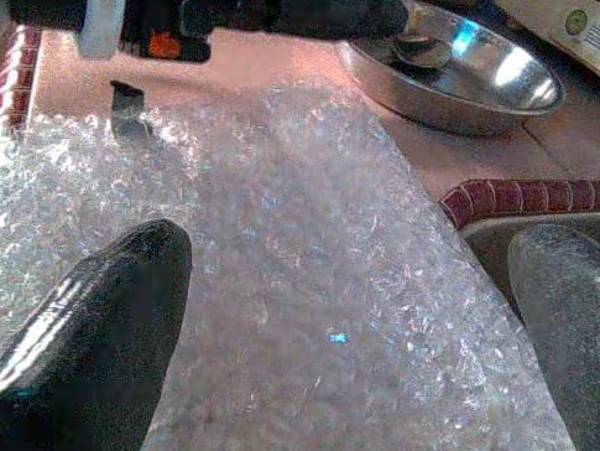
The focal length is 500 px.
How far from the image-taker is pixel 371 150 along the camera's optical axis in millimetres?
198

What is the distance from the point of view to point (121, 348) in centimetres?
7.1

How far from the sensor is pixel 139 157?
0.179 meters

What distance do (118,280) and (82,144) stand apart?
12.5 centimetres

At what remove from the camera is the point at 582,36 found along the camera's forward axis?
0.374 metres

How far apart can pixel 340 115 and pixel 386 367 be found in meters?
0.119

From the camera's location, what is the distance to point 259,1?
191 mm

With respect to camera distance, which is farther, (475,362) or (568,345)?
(475,362)

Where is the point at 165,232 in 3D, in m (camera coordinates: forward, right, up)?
(0.093, -0.025, -0.001)

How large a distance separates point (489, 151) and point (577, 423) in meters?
0.236

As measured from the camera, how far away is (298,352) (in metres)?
0.128

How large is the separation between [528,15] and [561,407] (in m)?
0.431

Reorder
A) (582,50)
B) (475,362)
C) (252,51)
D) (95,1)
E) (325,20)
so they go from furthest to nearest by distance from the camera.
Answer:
(582,50) > (252,51) > (325,20) > (95,1) > (475,362)

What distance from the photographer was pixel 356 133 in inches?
8.08

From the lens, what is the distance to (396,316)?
0.459 feet

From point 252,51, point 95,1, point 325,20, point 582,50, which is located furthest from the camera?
point 582,50

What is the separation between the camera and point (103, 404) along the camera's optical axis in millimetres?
67

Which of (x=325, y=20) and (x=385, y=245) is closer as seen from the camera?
(x=385, y=245)

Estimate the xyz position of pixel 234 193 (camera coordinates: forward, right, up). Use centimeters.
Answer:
(17.1, -2.2, 1.1)

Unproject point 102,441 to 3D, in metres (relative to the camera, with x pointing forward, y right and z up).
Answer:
(0.067, -0.026, -0.028)

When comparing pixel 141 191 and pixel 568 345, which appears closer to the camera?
pixel 568 345

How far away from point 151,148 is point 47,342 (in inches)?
5.12
